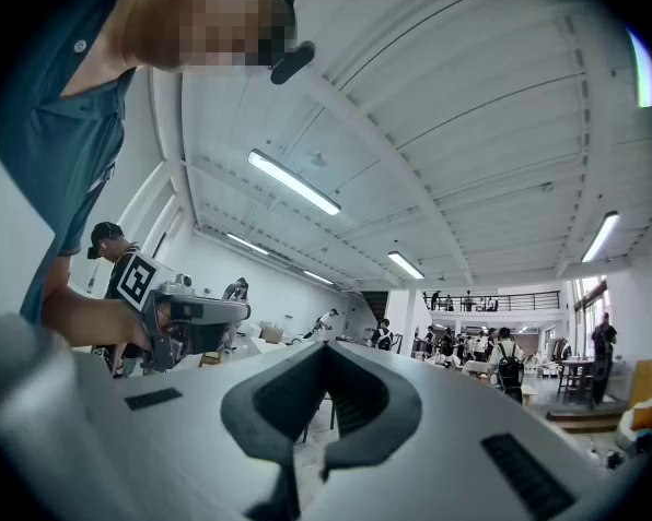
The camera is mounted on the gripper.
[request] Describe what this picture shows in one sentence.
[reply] A wide-angle view past dark gripper jaws shows a large white hall with people standing about, ceiling lights, a railed upper level, and a person in a blue-green shirt close by on the left.
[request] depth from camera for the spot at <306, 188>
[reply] 1.68 meters
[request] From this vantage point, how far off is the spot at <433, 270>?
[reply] 3.36 meters
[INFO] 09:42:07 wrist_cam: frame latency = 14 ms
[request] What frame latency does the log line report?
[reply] 14 ms
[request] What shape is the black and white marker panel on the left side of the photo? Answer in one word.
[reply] Square
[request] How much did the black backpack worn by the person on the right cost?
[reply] Can't tell from the photo.
